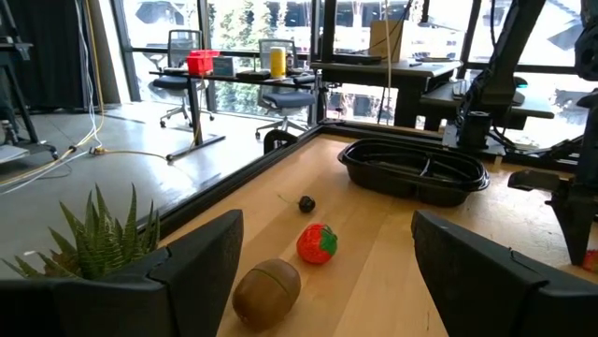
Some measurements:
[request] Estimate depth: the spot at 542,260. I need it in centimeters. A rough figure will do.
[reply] 36 cm.
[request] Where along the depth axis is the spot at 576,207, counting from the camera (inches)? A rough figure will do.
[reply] Around 13 in.
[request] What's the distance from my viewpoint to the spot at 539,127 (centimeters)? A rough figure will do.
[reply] It's about 83 cm away.
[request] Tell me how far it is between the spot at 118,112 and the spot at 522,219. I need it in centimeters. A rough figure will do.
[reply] Best guess: 441 cm.
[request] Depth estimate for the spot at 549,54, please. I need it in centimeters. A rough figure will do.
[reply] Roughly 253 cm from the viewpoint.
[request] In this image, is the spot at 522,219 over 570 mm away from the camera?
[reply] no
